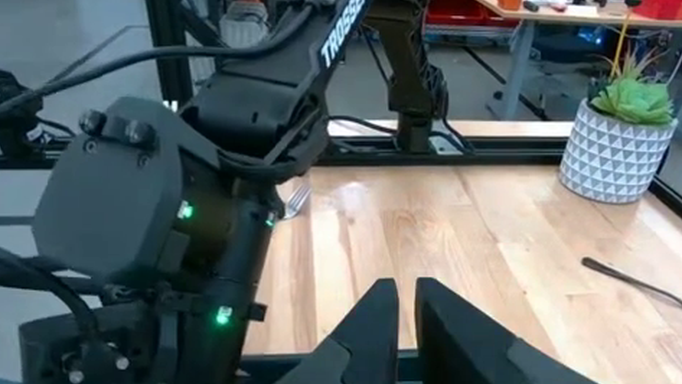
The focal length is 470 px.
[request] Is the surface at (235, 182) nearer the camera than the surface at (397, 62), or is it the reverse?
[reply] The surface at (235, 182).
[request] Is the surface at (12, 52) nearer the camera than the surface at (118, 6), or is it the reverse?
[reply] The surface at (12, 52).
[request] Is the surface at (632, 114) nearer the camera than the surface at (485, 358), or is it the reverse?
[reply] The surface at (485, 358).
[request] What's the depth to the surface at (515, 247)?
[reply] 57.4 centimeters.
[request] what is distance between the surface at (397, 62) and the surface at (12, 52)
[reply] 405.6 centimeters.
[request] Work out how far the surface at (235, 182) is from the surface at (515, 247).
[reply] 43.6 centimeters.
[request] How distant is the surface at (632, 114) from the surface at (485, 358)?
[reply] 66.4 centimeters.
